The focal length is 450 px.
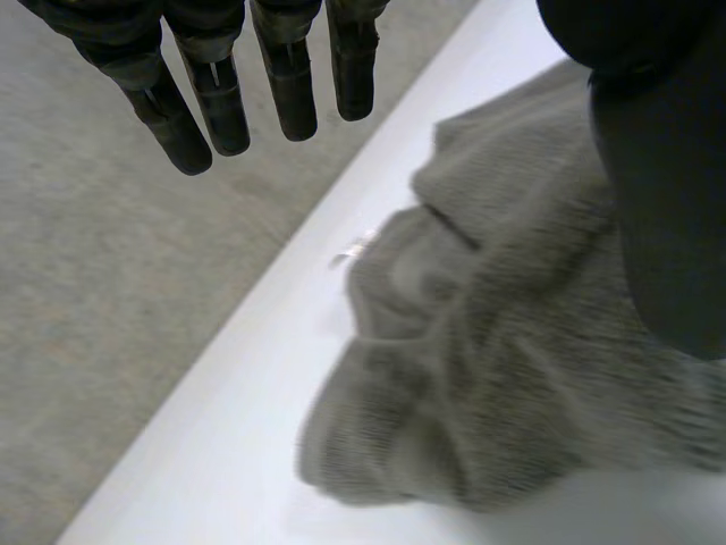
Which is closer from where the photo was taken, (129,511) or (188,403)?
(129,511)

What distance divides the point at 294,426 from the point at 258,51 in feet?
1.861

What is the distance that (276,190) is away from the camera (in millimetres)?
702

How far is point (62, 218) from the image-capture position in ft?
1.863

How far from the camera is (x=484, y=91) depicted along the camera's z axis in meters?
0.531

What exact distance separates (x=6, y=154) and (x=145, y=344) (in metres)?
0.289

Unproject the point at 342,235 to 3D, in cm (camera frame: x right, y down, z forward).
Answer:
(-2.7, -5.1, 55.7)

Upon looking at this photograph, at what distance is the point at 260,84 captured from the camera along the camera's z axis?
67.7 centimetres

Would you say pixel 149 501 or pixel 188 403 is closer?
pixel 149 501

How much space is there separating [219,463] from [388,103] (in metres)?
0.635

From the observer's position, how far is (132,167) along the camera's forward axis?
60.2 cm

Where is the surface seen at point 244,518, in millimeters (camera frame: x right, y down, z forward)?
(-88, 178, 326)

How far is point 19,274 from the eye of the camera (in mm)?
550

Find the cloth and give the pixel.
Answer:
(511,363)

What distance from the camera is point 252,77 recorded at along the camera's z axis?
2.201 ft

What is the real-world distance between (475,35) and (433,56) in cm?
12.4

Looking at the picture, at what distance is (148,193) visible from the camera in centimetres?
61.4

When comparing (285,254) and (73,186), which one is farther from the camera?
(285,254)
